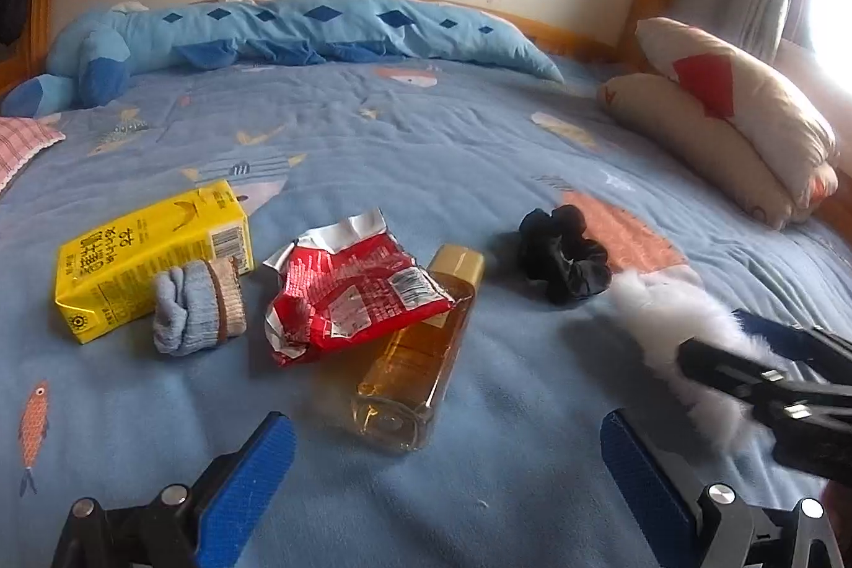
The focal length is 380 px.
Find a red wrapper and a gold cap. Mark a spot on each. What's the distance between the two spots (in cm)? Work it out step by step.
Red wrapper: pixel (351, 281), depth ~ 18.7 cm
Gold cap: pixel (458, 261), depth ~ 20.6 cm
Difference across the image ~ 5.5 cm
Depth difference = 20.6 - 18.7 = 1.9 cm
Distance = sqrt(difference across the image**2 + depth difference**2) = sqrt(5.5**2 + 1.9**2) = 5.8 cm
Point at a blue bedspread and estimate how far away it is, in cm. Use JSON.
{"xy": [489, 564], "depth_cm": 11.5}
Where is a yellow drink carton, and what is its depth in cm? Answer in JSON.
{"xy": [148, 242], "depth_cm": 15.0}
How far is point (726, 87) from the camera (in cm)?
50.6
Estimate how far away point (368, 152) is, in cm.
35.9
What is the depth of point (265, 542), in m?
0.106
